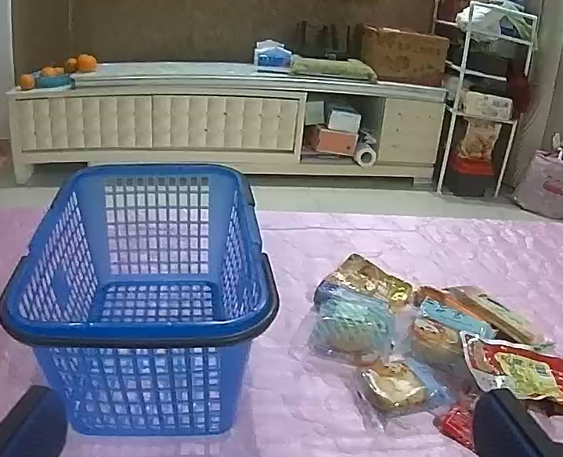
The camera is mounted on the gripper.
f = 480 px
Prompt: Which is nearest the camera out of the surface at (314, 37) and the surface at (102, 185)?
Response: The surface at (102, 185).

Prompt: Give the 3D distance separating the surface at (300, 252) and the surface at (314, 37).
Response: 160.4 centimetres.

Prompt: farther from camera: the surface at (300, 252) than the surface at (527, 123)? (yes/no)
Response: No.

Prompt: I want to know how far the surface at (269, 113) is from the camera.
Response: 177.2 centimetres.

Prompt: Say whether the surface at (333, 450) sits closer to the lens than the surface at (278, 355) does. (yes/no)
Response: Yes.

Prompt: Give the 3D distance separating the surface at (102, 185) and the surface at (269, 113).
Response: 136.5 centimetres.

